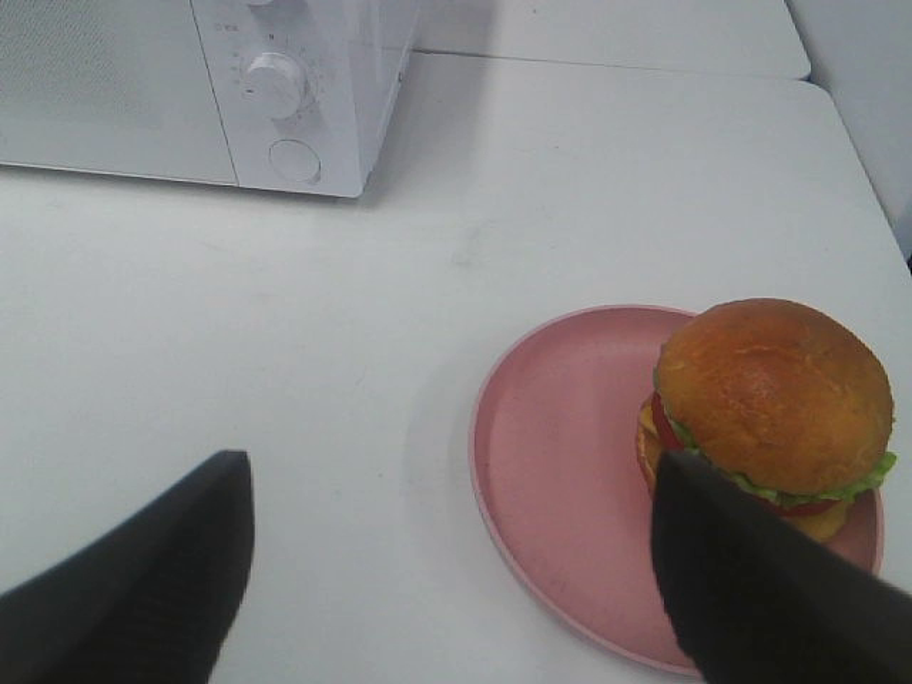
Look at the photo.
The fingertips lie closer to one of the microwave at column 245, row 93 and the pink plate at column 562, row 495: the pink plate.
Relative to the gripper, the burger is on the right.
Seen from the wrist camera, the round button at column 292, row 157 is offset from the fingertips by 10.7 centimetres left.
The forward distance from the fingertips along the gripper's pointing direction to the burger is 18.1 centimetres.
